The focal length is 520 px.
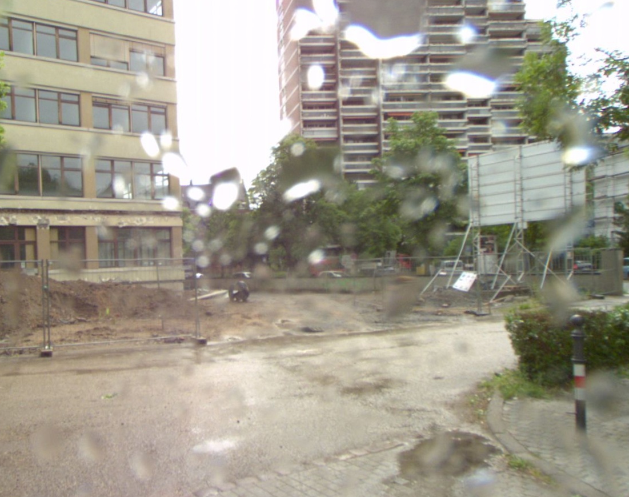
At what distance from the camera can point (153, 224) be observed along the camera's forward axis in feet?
104

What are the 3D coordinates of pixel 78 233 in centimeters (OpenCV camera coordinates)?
(-1524, -106, 3107)

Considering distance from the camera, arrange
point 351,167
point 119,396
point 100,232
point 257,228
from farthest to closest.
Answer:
point 351,167 > point 257,228 > point 100,232 > point 119,396

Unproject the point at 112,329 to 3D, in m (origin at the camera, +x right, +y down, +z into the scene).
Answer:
(-6.31, 2.50, 15.09)

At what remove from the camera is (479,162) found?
28.7 metres

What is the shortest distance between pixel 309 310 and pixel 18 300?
35.3 ft

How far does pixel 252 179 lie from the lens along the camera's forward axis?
45408mm

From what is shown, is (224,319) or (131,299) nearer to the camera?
(224,319)

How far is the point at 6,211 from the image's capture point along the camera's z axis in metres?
25.6

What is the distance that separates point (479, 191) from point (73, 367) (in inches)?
920

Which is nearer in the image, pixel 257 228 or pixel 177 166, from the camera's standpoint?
pixel 177 166

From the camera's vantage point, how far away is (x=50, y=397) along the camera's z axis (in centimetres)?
673

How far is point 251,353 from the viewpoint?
32.8 feet

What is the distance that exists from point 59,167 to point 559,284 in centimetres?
2976

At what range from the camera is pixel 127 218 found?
100 ft

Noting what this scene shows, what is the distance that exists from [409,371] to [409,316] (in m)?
9.01

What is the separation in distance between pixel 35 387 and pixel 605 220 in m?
62.0

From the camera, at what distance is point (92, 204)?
1141 inches

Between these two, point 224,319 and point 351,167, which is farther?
point 351,167

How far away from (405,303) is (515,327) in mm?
13405

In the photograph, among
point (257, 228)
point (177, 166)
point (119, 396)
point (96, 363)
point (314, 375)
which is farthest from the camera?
point (257, 228)

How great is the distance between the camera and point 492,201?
92.7 feet

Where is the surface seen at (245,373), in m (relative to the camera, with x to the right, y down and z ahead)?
(-1.13, 1.97, 8.02)
